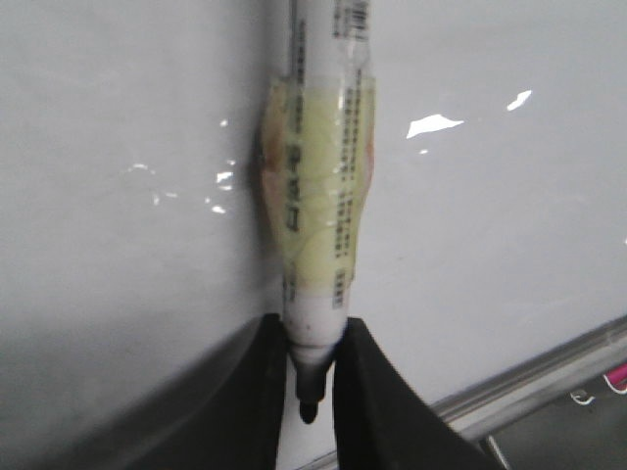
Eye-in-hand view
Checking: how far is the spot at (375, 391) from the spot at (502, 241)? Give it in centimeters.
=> 11.5 cm
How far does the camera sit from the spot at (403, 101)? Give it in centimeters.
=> Approximately 14.8 cm.
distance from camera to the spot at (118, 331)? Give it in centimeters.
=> That's 12.8 cm.
